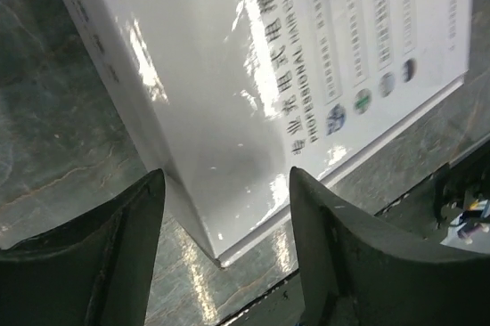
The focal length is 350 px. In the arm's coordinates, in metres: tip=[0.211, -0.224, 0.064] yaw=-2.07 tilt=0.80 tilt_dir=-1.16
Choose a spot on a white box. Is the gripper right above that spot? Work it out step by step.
White box: pixel (262, 47)
Where the gripper would land: (226, 178)
Error right in the picture ~ 0.014 m
Error up in the picture ~ 0.053 m
Picture right, in the arm's axes = (cos(yaw), sin(yaw)) = (cos(-2.07), sin(-2.07)) = (-0.479, -0.878)
Picture up, in the arm's axes = (-sin(yaw), cos(yaw)) = (0.878, -0.479)
Move = error right * picture right + error up * picture up = 0.014 * (-0.479, -0.878) + 0.053 * (0.878, -0.479) = (0.040, -0.038) m
Target = tip + move = (0.211, -0.224) + (0.040, -0.038) = (0.251, -0.262) m
Length of the move = sqrt(0.040**2 + (-0.038)**2) = 0.055 m
Lined up (within 0.02 m)? 0.055 >= 0.02, so no
